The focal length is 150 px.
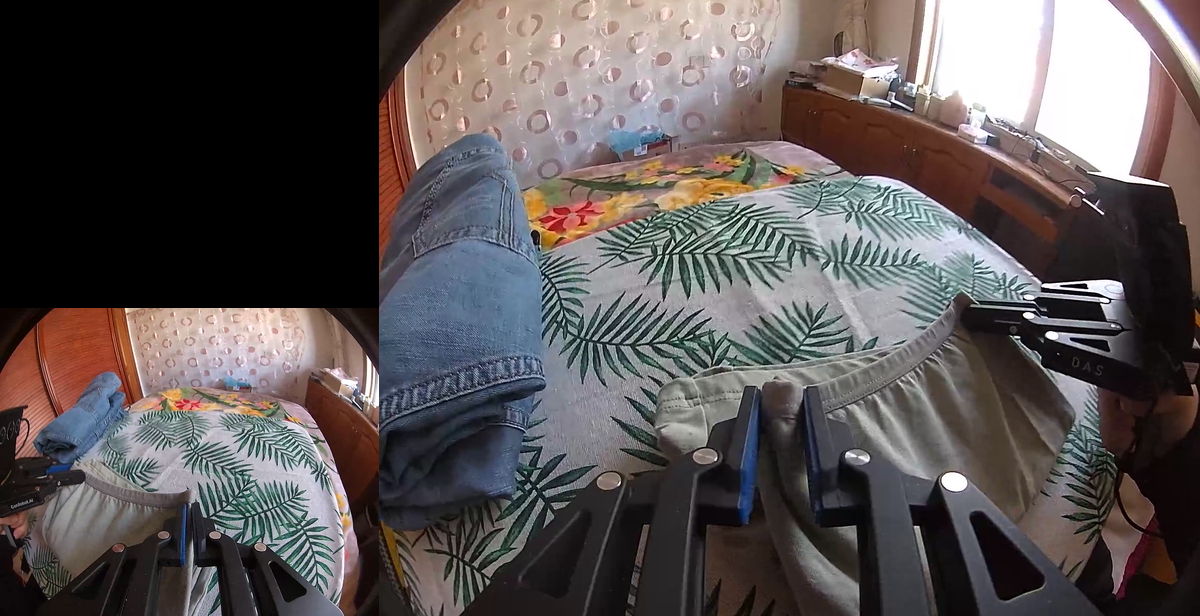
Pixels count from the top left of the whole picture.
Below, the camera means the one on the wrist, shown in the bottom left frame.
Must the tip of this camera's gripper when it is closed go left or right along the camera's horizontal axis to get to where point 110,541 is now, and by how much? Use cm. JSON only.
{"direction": "left", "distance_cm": 8.6}

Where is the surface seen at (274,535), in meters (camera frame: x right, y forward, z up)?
(0.090, 0.125, -0.065)

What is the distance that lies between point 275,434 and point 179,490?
0.213 meters

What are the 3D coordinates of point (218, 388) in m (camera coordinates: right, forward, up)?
(0.408, 1.710, 1.110)

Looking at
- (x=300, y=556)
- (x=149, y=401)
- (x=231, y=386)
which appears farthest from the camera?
(x=231, y=386)

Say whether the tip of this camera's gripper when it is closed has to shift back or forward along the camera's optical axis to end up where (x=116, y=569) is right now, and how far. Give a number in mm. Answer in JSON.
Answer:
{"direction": "back", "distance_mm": 79}

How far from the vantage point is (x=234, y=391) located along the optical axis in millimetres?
1464

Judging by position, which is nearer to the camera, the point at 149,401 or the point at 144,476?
the point at 144,476

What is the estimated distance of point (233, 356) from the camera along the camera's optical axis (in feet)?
4.418

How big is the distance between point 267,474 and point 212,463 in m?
0.080

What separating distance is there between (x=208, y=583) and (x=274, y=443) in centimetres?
23.5

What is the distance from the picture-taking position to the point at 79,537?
13.6 cm

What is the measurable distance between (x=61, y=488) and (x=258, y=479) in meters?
0.292

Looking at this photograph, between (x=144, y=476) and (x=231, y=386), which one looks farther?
(x=231, y=386)

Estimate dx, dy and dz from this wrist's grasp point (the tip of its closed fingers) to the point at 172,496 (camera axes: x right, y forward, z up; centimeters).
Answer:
(-1.7, 2.6, 1.2)

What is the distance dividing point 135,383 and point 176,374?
0.670m

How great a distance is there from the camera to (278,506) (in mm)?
146

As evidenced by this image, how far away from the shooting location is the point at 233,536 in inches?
5.26

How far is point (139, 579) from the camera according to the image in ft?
0.152

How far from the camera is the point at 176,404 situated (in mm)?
995

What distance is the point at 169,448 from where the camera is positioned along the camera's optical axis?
24.5 centimetres

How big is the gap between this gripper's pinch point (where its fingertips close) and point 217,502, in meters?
0.048

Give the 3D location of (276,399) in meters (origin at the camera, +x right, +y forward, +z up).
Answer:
(0.799, 1.042, 0.660)

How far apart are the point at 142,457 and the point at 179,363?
197.0 cm

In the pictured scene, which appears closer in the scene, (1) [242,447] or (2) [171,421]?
(1) [242,447]

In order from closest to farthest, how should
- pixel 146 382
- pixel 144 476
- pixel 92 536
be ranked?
pixel 92 536
pixel 144 476
pixel 146 382

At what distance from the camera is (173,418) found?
1.060 ft
